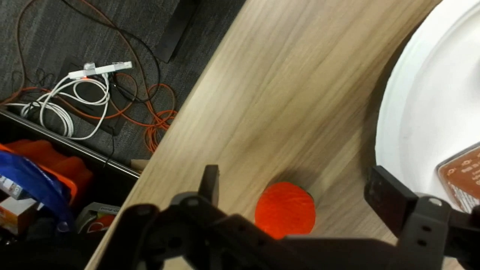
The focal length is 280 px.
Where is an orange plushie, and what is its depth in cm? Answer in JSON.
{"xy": [286, 209], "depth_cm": 18.1}
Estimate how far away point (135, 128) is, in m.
1.354
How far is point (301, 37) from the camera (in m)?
0.189
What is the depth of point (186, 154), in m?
0.215
